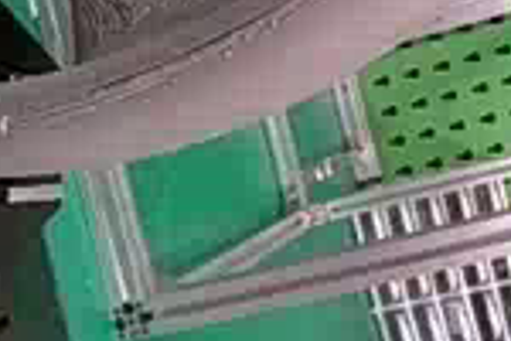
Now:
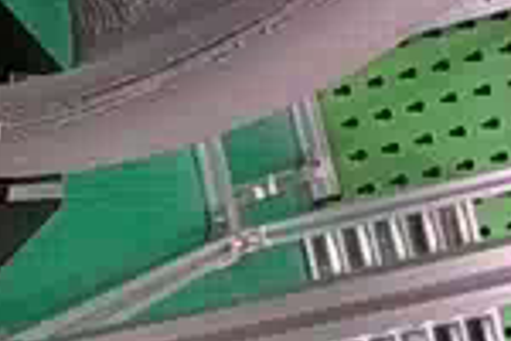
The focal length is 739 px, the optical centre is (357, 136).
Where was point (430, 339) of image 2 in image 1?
[467, 304]
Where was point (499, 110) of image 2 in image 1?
out of view
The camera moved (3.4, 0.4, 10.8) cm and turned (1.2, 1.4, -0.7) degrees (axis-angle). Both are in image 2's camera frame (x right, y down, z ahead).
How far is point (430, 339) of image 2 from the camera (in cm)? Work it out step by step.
Match in image 1: (467, 304)
Lens distortion: small
Corrected for the turn = (467, 304) rotated by (-1.2, -1.4, 0.7) degrees = (447, 321)
Shift in y = 321 − 339 = -18 px
Pixels from centre = 321 − 136 = 185 px
Depth = (focal length × move down − pixels from centre × move ahead) / shift = (739 × 0.4 − 185 × 10.8) / (-18) = (295.6 − 1998) / (-18) = -1702.4 / (-18) = 94.6 cm
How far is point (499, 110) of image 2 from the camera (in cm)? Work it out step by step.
Match in image 1: out of view, so can't triangulate
Depth by eye ≈ 107.3 cm
